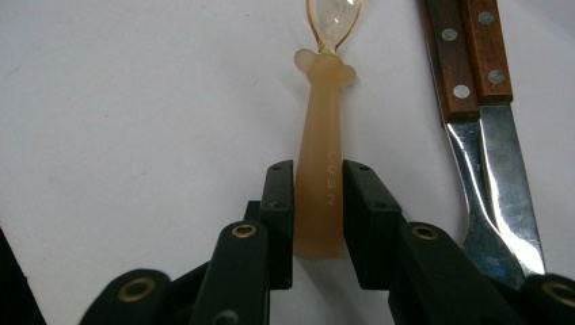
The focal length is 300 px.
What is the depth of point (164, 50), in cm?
13.2
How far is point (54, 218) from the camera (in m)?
0.110
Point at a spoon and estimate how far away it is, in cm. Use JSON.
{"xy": [332, 14], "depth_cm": 12.8}
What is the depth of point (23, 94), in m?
0.128
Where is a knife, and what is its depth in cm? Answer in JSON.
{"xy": [461, 23], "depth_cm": 12.3}
